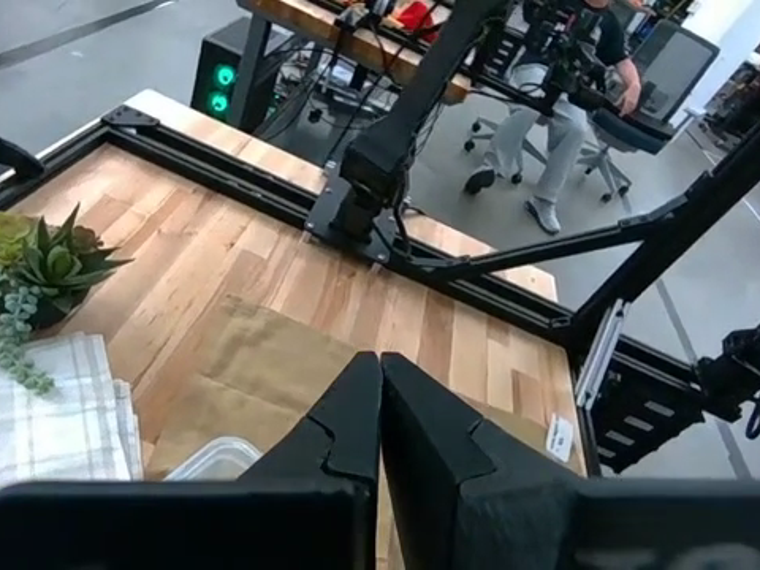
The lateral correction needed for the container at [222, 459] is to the left.
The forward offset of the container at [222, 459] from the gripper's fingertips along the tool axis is 22 cm.
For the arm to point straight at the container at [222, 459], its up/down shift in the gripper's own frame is 20 cm down.
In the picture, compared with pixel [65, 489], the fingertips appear higher.
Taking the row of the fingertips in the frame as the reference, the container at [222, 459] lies below it.
